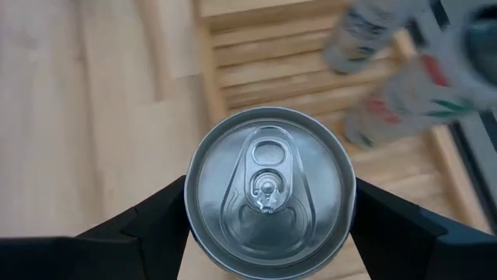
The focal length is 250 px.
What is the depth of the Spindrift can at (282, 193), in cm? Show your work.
True span ≈ 5.7 cm
Edges: (185, 193), (354, 193)
Apparent span = 354 − 185 = 169 px
Distance = focal length × true span / apparent span = 250 × 5.7 / 169 = 8.4 cm
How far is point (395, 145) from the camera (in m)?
0.295
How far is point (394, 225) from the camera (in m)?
0.072
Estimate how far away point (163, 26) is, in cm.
31.7
